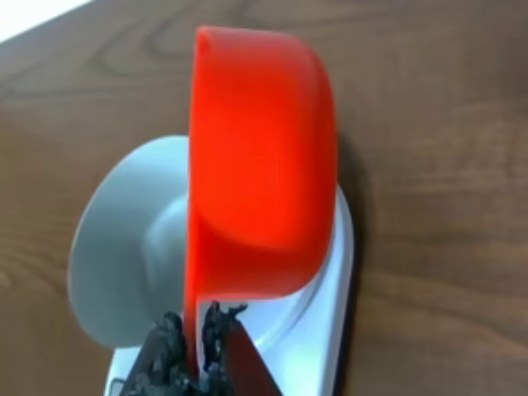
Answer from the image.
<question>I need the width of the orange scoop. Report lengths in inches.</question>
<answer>~1.0in</answer>
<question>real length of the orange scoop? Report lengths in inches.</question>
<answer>~1.8in</answer>
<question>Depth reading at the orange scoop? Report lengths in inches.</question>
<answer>~3.6in</answer>
